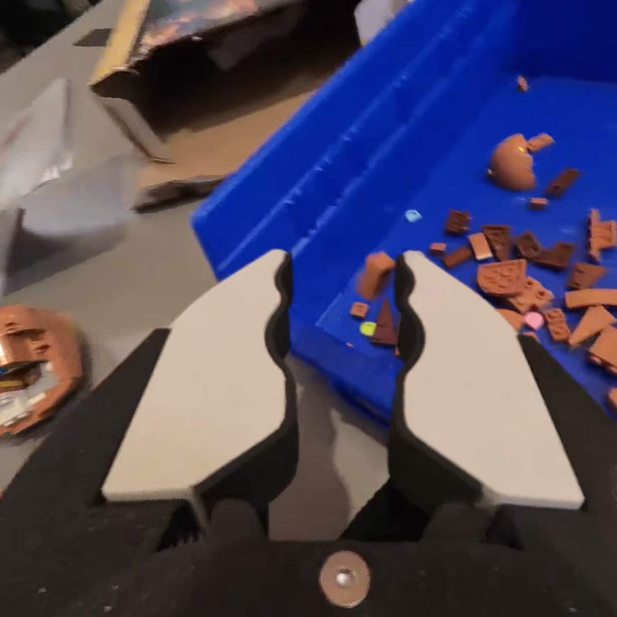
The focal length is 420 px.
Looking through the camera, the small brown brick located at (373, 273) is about 24.1cm away.
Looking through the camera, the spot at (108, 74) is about 37.6cm away.
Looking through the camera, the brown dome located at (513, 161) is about 23.5cm away.
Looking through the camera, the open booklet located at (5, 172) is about 31.4cm away.
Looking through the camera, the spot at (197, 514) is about 6.7cm away.
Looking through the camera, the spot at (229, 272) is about 19.1cm away.
